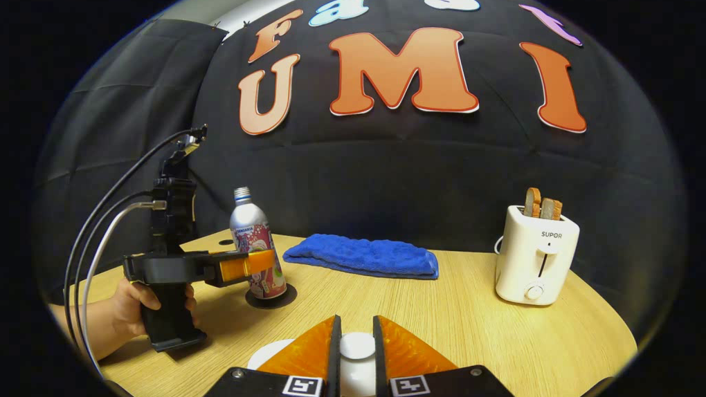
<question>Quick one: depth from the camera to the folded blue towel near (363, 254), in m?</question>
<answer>0.456</answer>
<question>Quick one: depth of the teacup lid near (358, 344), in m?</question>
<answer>0.103</answer>
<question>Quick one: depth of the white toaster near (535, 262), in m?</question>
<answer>0.226</answer>
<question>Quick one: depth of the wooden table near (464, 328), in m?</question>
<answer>0.223</answer>
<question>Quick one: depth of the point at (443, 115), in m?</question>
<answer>0.417</answer>
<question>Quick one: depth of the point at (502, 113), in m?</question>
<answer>0.356</answer>
